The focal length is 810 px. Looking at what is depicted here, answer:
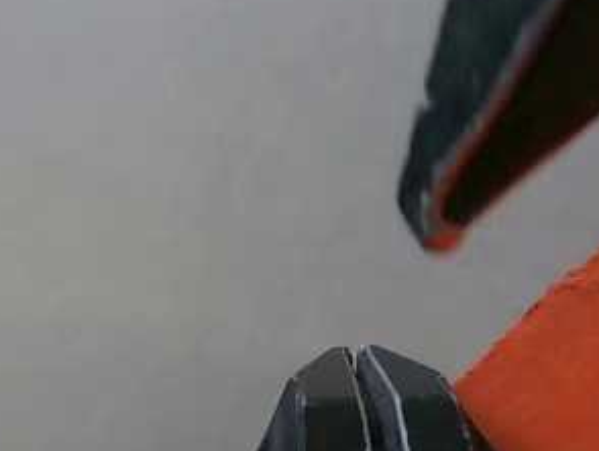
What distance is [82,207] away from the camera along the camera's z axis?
0.432ft

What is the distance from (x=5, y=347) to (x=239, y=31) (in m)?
0.068

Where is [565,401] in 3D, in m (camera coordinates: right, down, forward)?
(0.030, 0.020, 0.088)

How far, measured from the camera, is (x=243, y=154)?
13.1 cm

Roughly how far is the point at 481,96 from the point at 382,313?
51 mm

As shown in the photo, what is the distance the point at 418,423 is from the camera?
0.229 feet

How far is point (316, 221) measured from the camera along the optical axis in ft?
0.395

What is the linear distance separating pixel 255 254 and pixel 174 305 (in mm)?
14

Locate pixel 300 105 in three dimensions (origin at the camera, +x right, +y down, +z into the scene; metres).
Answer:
(0.000, -0.019, 0.134)

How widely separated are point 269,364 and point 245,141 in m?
0.040

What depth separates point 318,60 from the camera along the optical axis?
5.46 inches

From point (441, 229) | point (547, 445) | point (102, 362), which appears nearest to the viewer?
point (441, 229)

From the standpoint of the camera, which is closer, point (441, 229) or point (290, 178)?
point (441, 229)

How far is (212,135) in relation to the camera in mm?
134

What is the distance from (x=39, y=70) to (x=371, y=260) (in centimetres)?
7.7

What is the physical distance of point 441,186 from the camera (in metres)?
0.066

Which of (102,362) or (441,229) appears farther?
(102,362)

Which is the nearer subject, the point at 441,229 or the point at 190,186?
the point at 441,229

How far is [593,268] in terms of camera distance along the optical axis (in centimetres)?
9.7

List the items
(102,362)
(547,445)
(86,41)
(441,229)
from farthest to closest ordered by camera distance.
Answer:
(86,41) → (102,362) → (547,445) → (441,229)

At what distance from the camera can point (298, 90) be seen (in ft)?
0.445

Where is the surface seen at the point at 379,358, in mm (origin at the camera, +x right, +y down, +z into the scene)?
(9, 14, 85)
